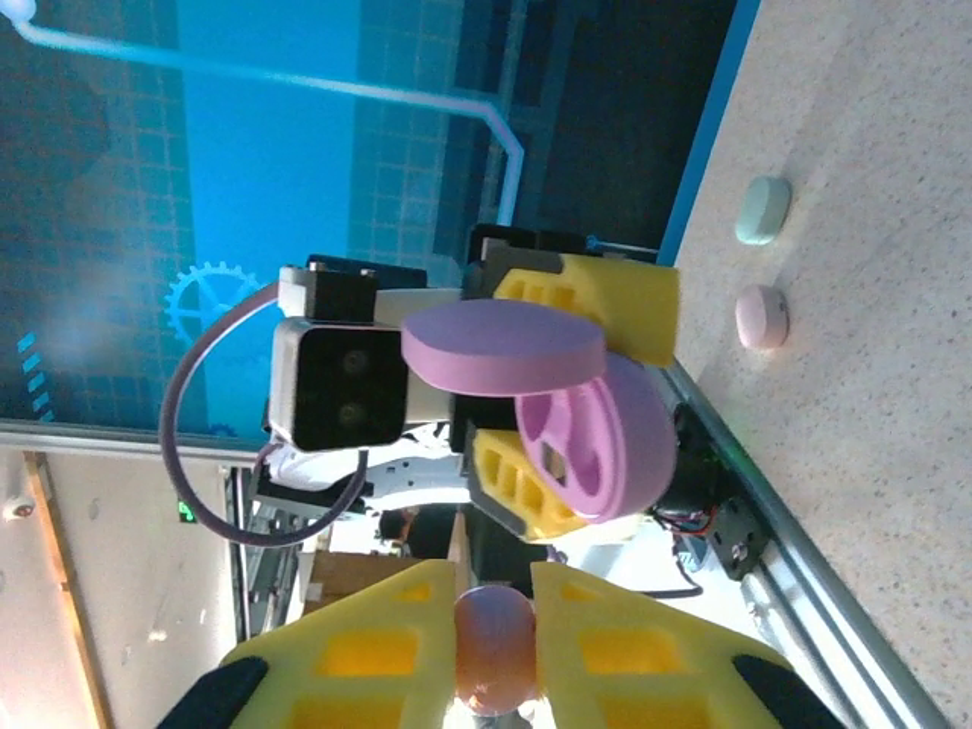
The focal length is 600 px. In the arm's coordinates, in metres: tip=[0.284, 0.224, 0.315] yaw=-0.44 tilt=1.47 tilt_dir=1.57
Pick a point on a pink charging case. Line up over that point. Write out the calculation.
Pink charging case: pixel (599, 439)
Where the gripper would land: (497, 591)
Gap right in the picture ~ -0.020 m (measured in the arm's xy plane; from this camera angle, the point appears right of the landing spot)
Gap up in the picture ~ 0.043 m
Picture right, in the arm's axes = (cos(yaw), sin(yaw)) = (cos(-0.44), sin(-0.44)) = (0.905, -0.426)
Picture up, in the arm's axes = (-sin(yaw), cos(yaw)) = (0.426, 0.905)
Move = gap right * picture right + gap up * picture up = -0.020 * (0.905, -0.426) + 0.043 * (0.426, 0.905) = (0.000, 0.047) m
Goal = tip + move = (0.284, 0.224) + (0.000, 0.047) = (0.284, 0.271) m
Distance to move = sqrt(0.000**2 + 0.047**2) = 0.047 m
Lined up before the move (within 0.02 m)? 0.047 >= 0.02, so no
